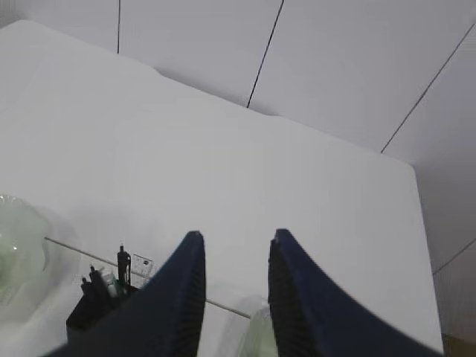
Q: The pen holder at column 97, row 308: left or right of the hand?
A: left
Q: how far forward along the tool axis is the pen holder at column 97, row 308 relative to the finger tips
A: 24.9 centimeters along the approach axis.
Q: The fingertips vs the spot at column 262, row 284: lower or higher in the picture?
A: The fingertips are higher in the picture.
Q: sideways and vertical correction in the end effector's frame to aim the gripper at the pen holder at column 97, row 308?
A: Move 16.9 centimeters to the left and 28.1 centimeters down.
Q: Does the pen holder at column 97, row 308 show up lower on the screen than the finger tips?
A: Yes.
